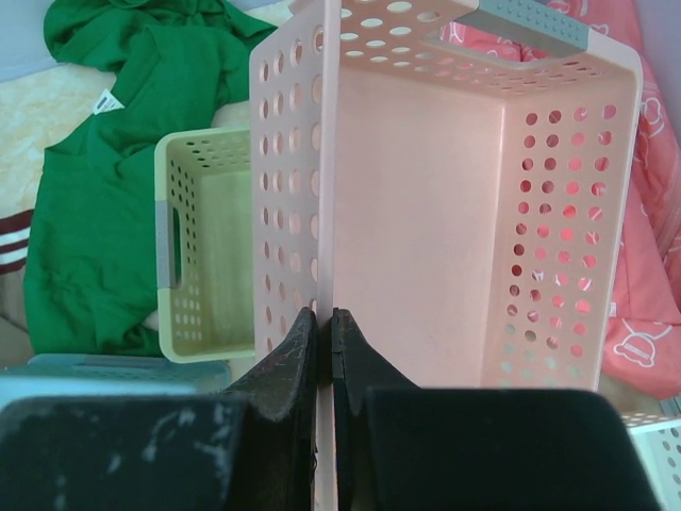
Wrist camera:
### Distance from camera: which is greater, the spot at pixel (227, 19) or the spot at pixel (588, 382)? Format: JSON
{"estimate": "spot at pixel (227, 19)"}

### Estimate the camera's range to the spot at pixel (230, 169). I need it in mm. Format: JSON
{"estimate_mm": 453}

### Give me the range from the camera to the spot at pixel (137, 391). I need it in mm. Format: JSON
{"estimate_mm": 360}

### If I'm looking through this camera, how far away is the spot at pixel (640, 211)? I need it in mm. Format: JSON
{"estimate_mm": 365}

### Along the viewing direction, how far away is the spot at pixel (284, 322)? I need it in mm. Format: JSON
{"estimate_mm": 167}

